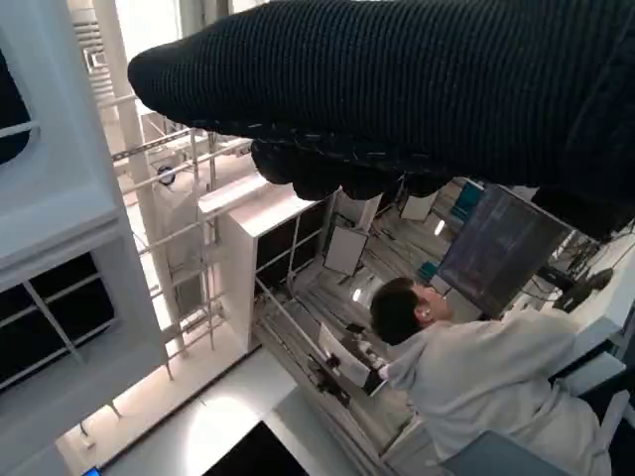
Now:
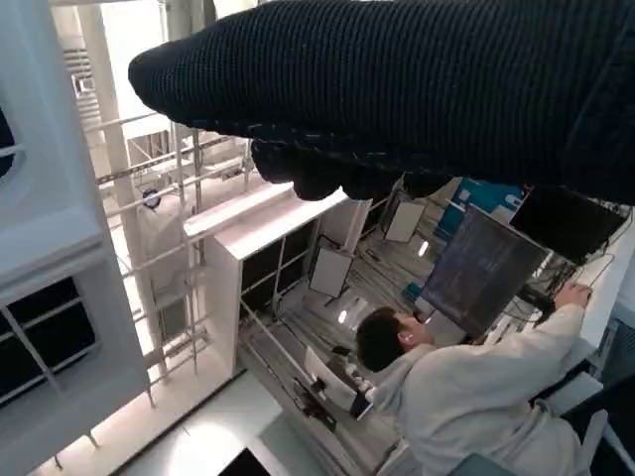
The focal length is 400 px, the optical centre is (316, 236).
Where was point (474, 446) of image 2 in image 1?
[492, 424]
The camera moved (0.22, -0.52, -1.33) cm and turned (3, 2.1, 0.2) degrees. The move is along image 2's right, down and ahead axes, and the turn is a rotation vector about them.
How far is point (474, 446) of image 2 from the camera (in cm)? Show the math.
Same point in image 1: (492, 424)
Lens distortion: small
With the camera's turn undone = (492, 424) rotated by (-3, -2.1, -0.2) degrees = (480, 446)
Parallax in x = 480 - 474 = 6 px, too small to triangulate
Depth ~ 88.9 cm
